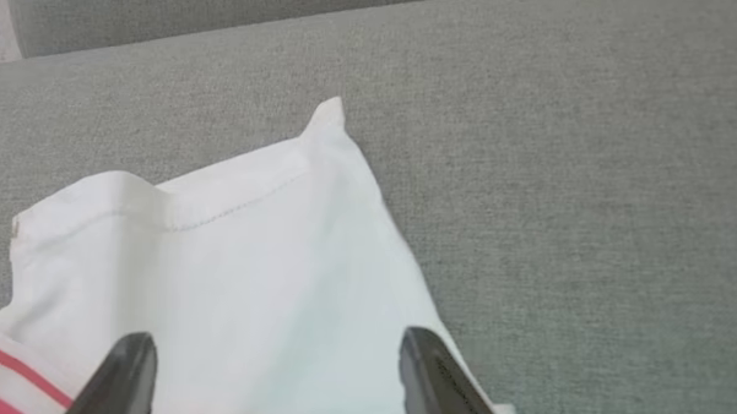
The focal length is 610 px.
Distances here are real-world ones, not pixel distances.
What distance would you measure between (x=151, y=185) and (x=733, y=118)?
187 millimetres

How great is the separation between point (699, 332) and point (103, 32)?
376mm

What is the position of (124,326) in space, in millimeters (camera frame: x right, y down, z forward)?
(-72, 35, 167)

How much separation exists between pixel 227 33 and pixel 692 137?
0.193 m

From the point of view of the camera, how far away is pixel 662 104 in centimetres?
21.8

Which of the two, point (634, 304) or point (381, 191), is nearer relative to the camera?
point (634, 304)

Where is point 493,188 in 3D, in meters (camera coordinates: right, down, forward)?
(0.038, -0.005, 0.201)

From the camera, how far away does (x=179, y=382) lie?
0.524ft

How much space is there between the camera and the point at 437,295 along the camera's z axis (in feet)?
0.585

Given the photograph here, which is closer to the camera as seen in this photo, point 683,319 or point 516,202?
point 683,319

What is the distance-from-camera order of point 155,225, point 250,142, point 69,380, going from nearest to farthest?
point 69,380, point 155,225, point 250,142

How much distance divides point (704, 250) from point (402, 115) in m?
0.102

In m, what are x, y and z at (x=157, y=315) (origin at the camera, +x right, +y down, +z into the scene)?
(-0.064, 0.032, 0.175)

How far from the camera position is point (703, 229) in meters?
0.186

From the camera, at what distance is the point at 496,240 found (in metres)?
0.189

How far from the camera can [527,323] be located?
172 mm

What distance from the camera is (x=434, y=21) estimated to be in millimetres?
268

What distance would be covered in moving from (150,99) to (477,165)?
137 mm

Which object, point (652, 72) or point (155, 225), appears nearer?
point (155, 225)

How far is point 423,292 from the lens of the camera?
16.7cm

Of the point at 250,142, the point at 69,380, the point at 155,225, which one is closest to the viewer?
the point at 69,380

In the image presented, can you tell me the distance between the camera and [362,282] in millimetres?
170

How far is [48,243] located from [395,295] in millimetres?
112
